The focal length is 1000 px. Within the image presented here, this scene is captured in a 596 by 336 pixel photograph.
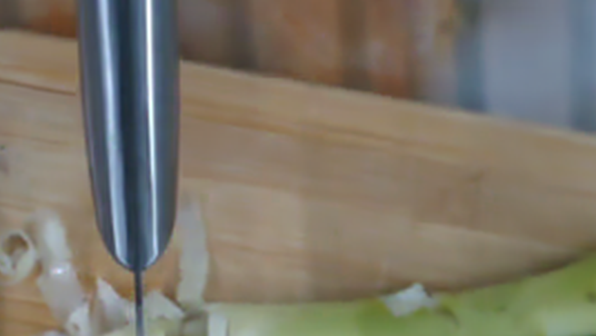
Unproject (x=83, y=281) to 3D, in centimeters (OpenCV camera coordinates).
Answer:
(-7.2, 3.8, 33.4)

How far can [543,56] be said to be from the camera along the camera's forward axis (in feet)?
1.216

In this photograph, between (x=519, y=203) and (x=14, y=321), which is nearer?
(x=14, y=321)

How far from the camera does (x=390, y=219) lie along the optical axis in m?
0.351

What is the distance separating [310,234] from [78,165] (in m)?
0.082

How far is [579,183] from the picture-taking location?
1.182 feet

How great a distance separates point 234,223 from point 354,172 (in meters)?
0.044

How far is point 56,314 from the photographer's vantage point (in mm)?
330

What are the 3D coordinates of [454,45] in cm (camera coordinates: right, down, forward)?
(5.4, -4.3, 36.6)

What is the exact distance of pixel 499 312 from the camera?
0.351 m

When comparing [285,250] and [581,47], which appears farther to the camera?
[581,47]

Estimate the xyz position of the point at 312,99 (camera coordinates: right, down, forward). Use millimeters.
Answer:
(5, -23, 344)

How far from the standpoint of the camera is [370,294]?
35.1cm

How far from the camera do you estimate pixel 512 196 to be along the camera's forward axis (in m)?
0.357

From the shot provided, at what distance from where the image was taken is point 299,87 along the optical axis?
34.4 centimetres

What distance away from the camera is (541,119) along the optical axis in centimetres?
37.2

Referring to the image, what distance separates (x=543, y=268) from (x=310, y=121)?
95 millimetres

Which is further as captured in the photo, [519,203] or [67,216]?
[519,203]

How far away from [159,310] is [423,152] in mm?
105

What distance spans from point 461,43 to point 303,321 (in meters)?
0.112

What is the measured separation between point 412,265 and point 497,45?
0.273ft
